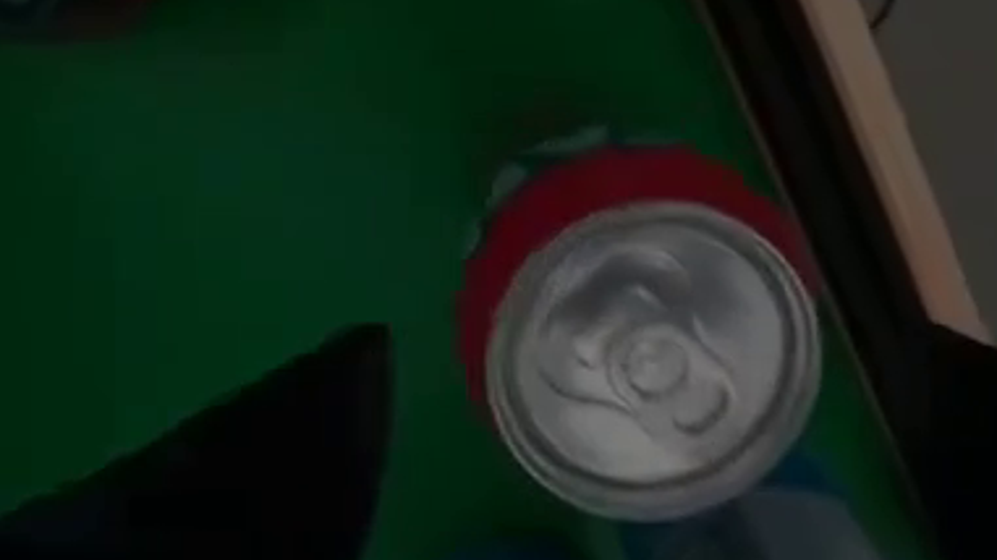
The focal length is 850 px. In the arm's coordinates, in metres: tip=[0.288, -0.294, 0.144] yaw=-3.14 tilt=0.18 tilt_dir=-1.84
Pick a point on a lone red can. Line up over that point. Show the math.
Lone red can: pixel (652, 359)
Going straight down, the gripper lands at: (595, 289)
Offset right in the image ≈ 0.009 m
Offset up in the image ≈ -0.011 m
Image right, in the arm's axes = (cos(yaw), sin(yaw)) = (cos(-3.14), sin(-3.14)) = (-1.000, -0.002)
Image up, in the arm's axes = (-sin(yaw), cos(yaw)) = (0.002, -1.000)
Move = offset right × image right + offset up × image up = 0.009 × (-1.000, -0.002) + (-0.011) × (0.002, -1.000) = (-0.009, 0.011) m
Target = tip + move = (0.288, -0.294) + (-0.009, 0.011) = (0.279, -0.283) m
Distance to move = √((-0.009)² + 0.011²) = 0.014 m
Lined up before the move (within 0.02 m)? 0.014 < 0.02, so yes
